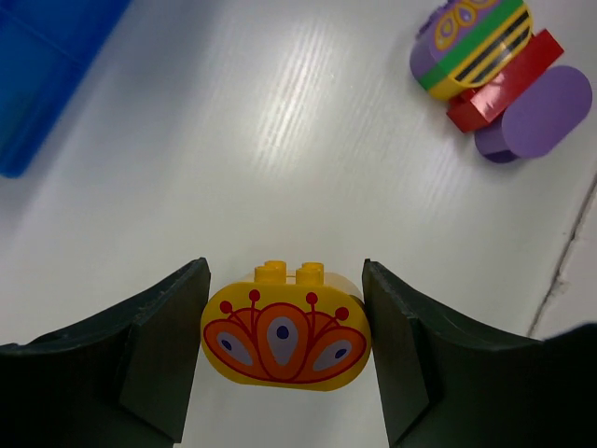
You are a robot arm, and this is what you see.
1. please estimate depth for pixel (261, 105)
Roughly 237 millimetres
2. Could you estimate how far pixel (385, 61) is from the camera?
Roughly 240 millimetres
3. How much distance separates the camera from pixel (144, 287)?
Roughly 240 millimetres
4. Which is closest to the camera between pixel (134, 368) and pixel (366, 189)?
Pixel (134, 368)
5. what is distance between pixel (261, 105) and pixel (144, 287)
Roughly 143 millimetres
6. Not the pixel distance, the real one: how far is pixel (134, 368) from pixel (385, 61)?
Roughly 231 millimetres
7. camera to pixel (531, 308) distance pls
Roughly 256 millimetres
